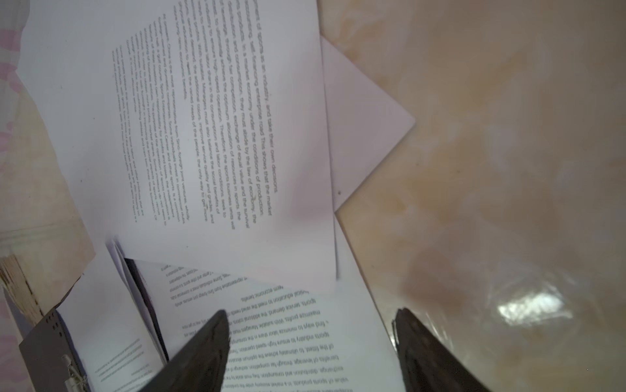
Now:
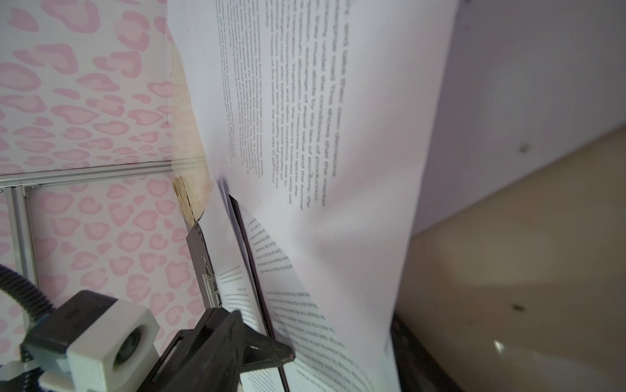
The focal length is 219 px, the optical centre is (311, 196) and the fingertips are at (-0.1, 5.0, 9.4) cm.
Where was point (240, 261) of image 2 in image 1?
[141, 330]
